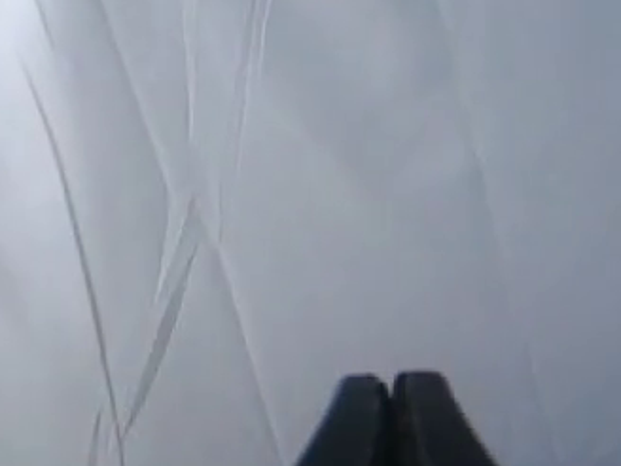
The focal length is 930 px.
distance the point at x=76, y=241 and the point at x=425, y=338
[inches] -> About 13.0 inches.
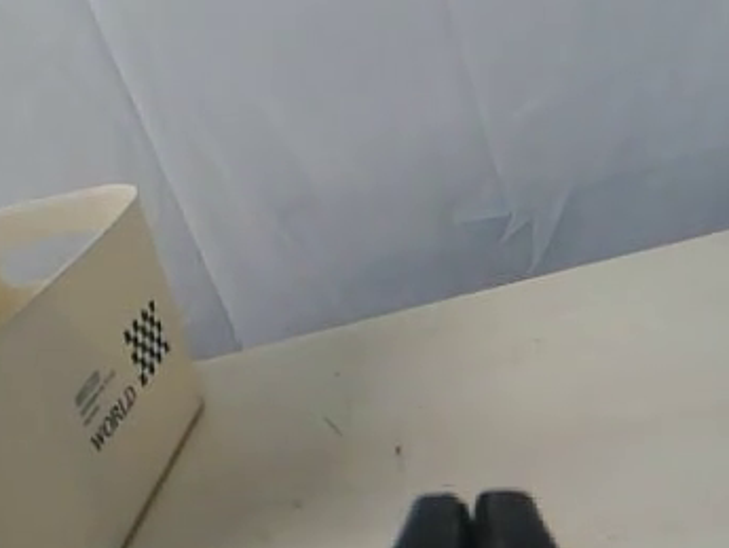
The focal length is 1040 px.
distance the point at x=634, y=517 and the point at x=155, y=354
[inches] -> About 11.6 inches.
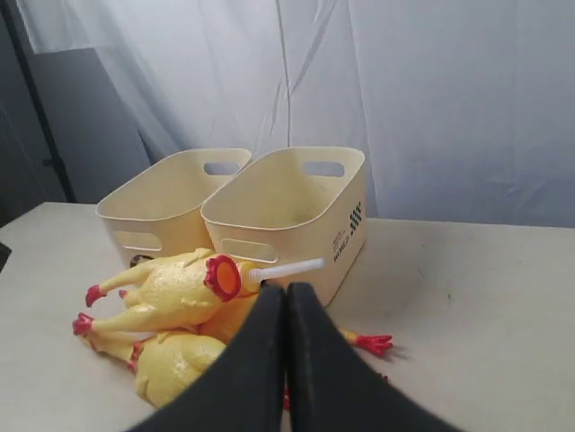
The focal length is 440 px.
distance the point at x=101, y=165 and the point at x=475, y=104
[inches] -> About 42.6 inches.
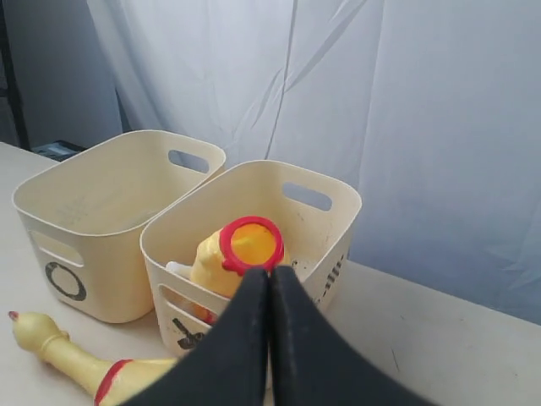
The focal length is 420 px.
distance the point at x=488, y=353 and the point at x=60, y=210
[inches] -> About 21.7 inches.
